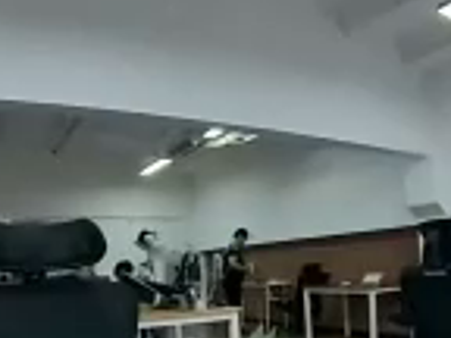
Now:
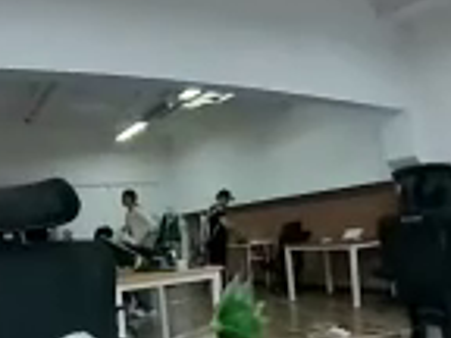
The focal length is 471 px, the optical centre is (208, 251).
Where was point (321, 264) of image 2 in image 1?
[339, 307]
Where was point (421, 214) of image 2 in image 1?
[444, 269]
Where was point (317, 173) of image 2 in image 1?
[338, 216]
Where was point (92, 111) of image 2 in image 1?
[118, 145]
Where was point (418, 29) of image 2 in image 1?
[442, 76]
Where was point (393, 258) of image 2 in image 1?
[412, 306]
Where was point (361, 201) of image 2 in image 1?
[382, 246]
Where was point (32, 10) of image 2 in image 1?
[65, 46]
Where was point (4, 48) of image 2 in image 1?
[36, 82]
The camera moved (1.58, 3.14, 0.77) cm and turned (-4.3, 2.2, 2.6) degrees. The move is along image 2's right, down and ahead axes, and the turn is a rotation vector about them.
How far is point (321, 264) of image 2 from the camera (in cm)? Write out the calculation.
In image 1: (339, 307)
Lens distortion: small
With the camera's turn undone = (339, 307) rotated by (4.3, -2.2, -2.6) degrees = (321, 266)
Disparity in y = 266 - 264 = 2 px, too small to triangulate
Depth by eye ≈ 623.7 cm
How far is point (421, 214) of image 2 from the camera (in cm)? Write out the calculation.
In image 1: (444, 269)
Lens distortion: too large to triangulate
Depth by eye ≈ 133.0 cm
